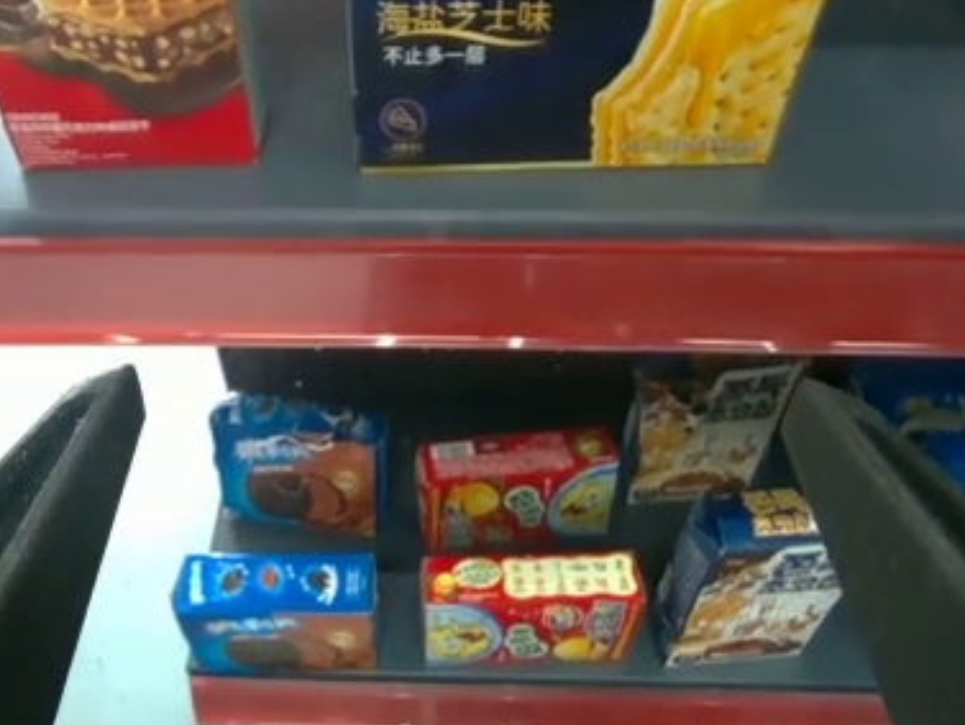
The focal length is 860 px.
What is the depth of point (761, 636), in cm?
59.2
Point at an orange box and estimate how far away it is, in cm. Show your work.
Pixel: (518, 608)
Endpoints: (426, 612), (643, 605)
Apparent size = √((643 − 426)² + (612 − 605)²) = 217 px
Actual size ≈ 14.6 cm
Distance = focal length × actual size / apparent size = 860 × 14.6 / 217 = 57.9 cm
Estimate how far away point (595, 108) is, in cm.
30.9
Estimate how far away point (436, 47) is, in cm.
29.0
